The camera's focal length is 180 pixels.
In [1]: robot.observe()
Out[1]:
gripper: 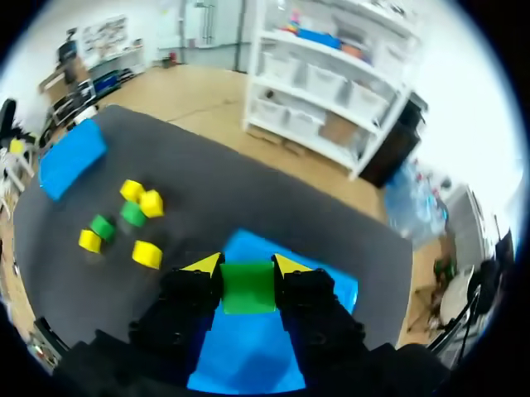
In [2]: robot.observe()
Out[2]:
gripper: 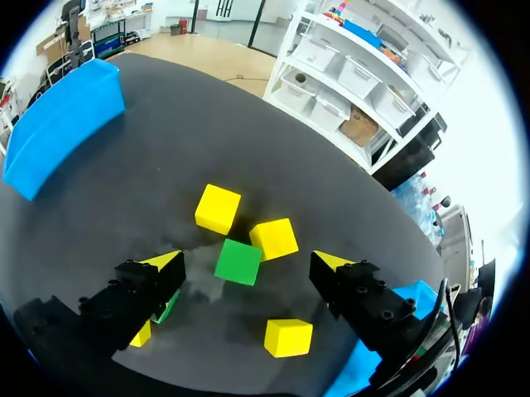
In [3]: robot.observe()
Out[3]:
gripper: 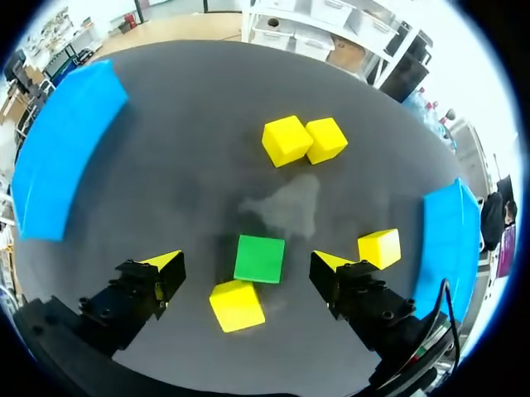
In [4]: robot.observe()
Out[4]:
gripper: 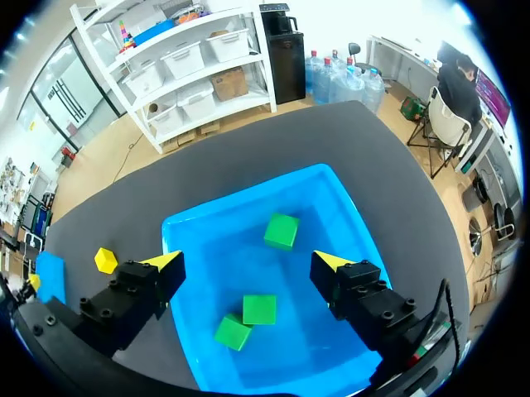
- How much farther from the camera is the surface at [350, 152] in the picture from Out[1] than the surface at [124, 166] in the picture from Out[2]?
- 125.7 cm
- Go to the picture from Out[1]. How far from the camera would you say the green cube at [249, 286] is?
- 9.8 cm
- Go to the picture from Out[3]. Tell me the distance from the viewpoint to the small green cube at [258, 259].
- 10.2 cm
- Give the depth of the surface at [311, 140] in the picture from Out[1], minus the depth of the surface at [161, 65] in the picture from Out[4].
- 46.4 cm
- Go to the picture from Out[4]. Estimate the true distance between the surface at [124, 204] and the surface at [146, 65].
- 129.1 cm
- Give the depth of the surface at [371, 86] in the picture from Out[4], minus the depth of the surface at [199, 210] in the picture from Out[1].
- 63.7 cm
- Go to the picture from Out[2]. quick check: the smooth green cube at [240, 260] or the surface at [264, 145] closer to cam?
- The smooth green cube at [240, 260]
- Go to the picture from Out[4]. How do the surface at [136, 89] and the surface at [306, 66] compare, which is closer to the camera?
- The surface at [136, 89]
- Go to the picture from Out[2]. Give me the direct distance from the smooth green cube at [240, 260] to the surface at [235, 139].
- 14.6 cm
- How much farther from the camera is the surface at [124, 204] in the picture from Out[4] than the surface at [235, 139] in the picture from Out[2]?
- 6.3 cm
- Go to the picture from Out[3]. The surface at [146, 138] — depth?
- 15.1 cm
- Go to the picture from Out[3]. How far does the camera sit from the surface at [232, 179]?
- 14.6 cm
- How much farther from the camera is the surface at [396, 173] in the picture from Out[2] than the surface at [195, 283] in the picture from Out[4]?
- 104.2 cm
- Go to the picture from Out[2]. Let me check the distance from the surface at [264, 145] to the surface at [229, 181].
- 7.2 cm
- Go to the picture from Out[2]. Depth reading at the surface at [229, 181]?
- 17.9 cm
